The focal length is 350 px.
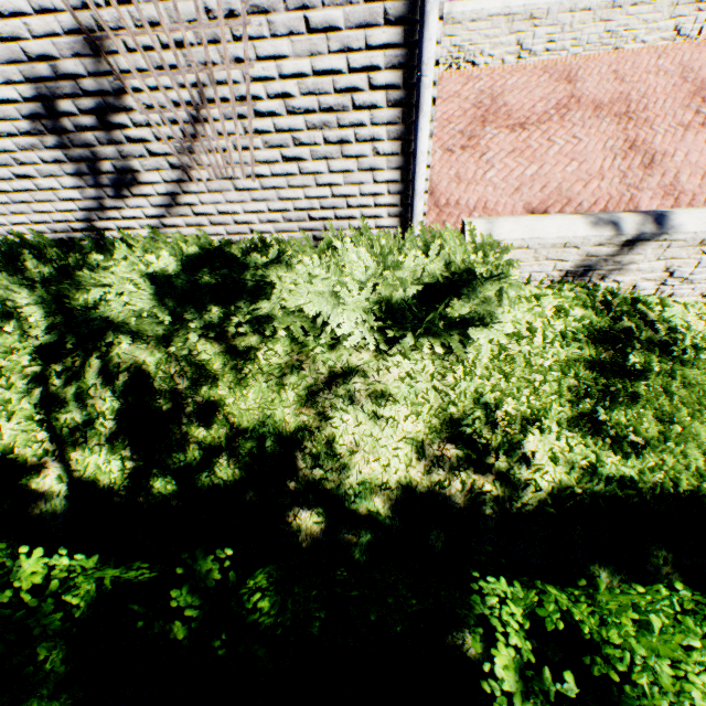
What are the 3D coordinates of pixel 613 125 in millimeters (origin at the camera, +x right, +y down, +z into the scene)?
(3886, -3393, 5258)

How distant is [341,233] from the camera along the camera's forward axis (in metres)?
3.54

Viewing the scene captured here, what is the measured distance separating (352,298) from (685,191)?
4716mm

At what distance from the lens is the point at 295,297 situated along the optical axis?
129 inches

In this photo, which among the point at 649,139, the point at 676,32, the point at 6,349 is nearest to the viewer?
the point at 6,349

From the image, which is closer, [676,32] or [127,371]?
[127,371]

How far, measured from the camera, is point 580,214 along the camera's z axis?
3482 millimetres

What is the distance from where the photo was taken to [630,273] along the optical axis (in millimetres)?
3734

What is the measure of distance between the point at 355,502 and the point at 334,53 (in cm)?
357

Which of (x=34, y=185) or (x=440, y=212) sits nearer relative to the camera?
(x=34, y=185)

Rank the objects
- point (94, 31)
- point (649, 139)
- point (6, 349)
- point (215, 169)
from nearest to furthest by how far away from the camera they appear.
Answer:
point (94, 31), point (215, 169), point (6, 349), point (649, 139)

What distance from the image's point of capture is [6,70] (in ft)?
8.55

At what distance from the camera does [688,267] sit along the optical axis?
3637 mm

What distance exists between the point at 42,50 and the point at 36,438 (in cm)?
328

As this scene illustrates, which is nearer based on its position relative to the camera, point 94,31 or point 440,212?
point 94,31

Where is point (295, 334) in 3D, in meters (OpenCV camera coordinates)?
(-0.56, -0.18, 3.43)

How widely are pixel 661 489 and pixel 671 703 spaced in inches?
72.9

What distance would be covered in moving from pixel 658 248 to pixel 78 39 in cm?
513

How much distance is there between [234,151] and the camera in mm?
2992

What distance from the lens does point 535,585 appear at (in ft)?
6.44

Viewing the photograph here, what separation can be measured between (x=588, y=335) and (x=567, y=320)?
246 mm

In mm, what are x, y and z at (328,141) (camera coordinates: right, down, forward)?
(-203, -1728, 2887)

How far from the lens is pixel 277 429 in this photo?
3.42 meters
